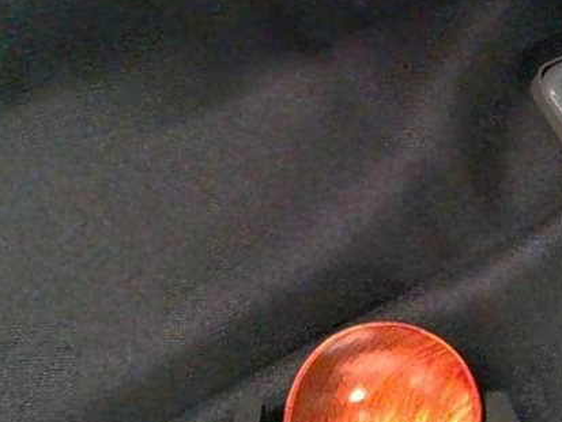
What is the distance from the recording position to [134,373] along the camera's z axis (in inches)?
7.91

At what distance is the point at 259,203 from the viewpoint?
0.718 feet

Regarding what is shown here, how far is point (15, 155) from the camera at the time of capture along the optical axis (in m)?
0.233

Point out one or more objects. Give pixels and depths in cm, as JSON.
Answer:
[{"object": "dark cloth", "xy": [174, 255], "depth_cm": 21.4}]

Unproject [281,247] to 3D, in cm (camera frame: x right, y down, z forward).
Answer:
(0.0, 1.4, 21.2)

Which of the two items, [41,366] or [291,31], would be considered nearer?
[41,366]

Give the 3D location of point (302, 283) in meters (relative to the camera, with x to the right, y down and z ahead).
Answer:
(0.009, 0.028, 0.207)

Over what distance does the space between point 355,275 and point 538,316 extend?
7.1 centimetres

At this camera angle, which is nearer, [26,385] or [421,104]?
[26,385]

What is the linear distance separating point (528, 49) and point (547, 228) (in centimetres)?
8.3

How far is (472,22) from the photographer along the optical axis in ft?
0.774

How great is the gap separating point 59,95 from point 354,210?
0.448ft

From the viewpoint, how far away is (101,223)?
0.220 meters

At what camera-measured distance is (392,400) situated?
0.177m

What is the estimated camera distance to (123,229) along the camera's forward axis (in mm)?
219

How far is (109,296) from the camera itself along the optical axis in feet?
0.691

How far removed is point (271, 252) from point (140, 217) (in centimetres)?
5.4
